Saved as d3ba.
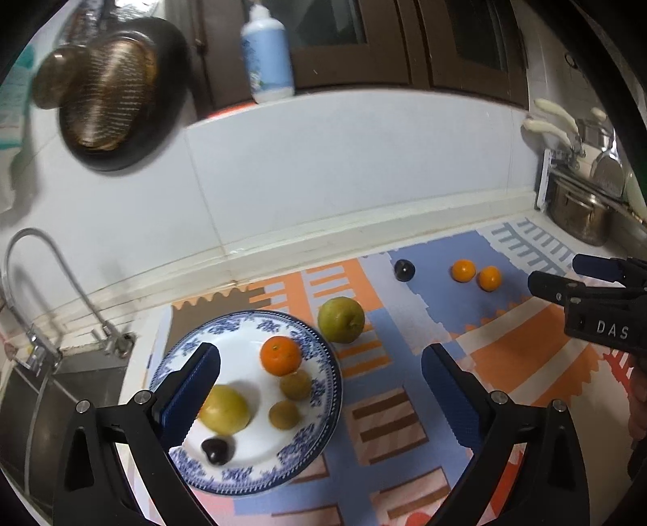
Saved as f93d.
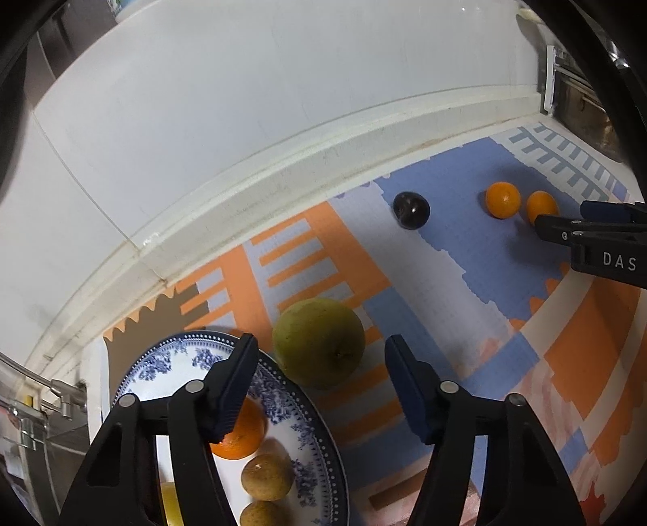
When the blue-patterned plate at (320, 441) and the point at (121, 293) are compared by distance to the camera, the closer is the blue-patterned plate at (320, 441).
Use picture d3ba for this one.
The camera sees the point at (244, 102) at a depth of 29.8 cm.
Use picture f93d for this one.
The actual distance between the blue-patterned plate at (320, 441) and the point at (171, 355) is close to 13.3 cm.
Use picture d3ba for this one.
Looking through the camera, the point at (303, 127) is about 28.6 cm away.
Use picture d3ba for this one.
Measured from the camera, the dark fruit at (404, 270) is 31.1 cm away.
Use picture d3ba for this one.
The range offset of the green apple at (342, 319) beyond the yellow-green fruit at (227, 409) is 6.6 cm.
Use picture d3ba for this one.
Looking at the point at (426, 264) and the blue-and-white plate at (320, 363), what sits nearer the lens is the blue-and-white plate at (320, 363).
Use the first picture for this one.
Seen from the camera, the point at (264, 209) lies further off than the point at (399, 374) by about 12.3 cm.
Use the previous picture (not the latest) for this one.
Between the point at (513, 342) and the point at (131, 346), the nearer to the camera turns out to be the point at (513, 342).
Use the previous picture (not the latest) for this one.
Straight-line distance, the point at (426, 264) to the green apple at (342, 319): 17.8 cm.
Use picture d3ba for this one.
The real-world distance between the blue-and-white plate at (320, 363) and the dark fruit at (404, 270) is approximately 16.5 cm.
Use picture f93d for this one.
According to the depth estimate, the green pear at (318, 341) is 11.0 cm from the camera.
